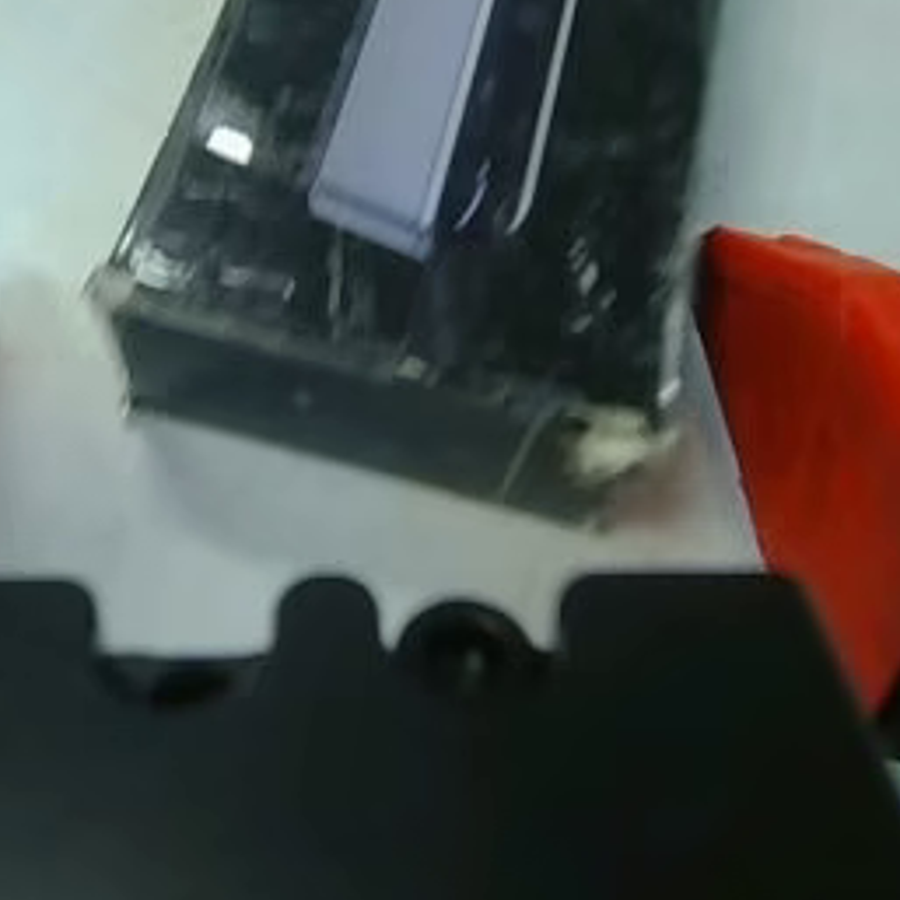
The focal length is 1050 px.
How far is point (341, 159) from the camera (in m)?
0.108
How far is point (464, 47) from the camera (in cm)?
11.5
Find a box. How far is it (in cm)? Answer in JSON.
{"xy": [404, 250], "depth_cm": 10.2}
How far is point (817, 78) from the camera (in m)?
0.146
